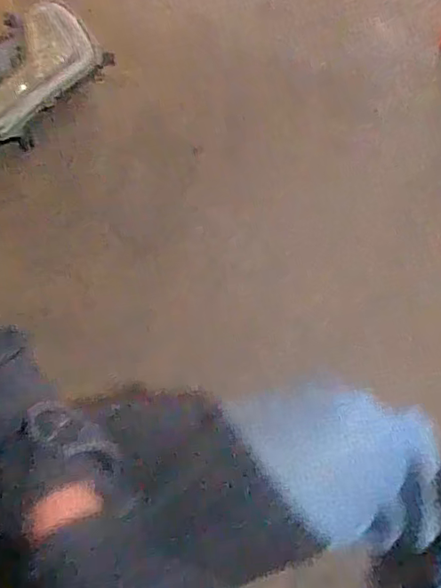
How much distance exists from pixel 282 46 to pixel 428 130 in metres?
0.536

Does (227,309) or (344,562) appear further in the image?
(227,309)

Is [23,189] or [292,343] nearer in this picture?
[292,343]

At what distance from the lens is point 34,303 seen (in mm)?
990

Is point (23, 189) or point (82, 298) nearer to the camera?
point (82, 298)

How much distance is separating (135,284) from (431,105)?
90.1 cm

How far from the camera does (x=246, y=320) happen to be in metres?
1.015

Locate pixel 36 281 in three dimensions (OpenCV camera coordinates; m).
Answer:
(-0.357, -0.025, 1.028)

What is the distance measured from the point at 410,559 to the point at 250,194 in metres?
0.737

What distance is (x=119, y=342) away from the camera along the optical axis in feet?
3.187

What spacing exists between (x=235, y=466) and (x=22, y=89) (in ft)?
3.337

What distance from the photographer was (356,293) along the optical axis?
1.113 m

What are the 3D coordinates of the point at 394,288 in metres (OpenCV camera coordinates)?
(0.357, -0.013, 1.132)

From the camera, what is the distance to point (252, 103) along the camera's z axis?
5.166 ft

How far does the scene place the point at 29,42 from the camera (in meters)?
1.189

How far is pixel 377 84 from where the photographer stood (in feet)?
4.446

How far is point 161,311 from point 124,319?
7.1cm

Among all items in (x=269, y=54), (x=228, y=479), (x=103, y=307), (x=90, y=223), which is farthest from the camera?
(x=269, y=54)

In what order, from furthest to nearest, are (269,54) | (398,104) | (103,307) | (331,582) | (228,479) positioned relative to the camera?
(269,54) → (398,104) → (103,307) → (331,582) → (228,479)

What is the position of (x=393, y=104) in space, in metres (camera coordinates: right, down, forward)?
(0.427, -0.470, 1.329)

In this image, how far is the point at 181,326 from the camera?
3.282 feet

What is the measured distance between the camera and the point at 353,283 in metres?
1.121

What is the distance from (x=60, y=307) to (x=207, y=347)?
0.284m
